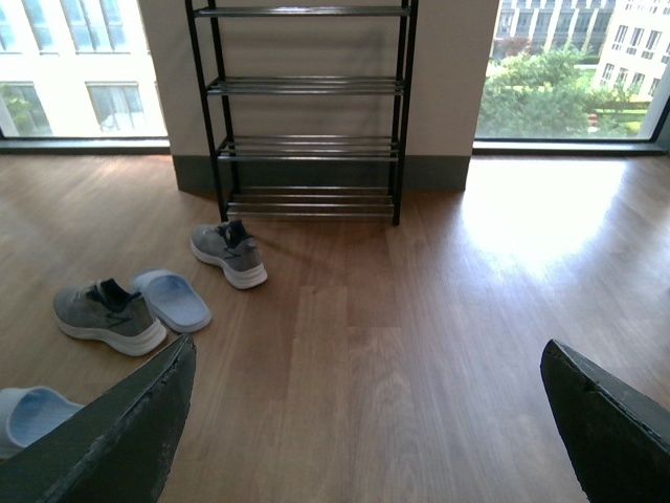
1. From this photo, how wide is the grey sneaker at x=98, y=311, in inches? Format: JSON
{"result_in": 4.1}
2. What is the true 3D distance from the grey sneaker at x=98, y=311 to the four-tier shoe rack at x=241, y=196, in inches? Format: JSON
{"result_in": 25.1}
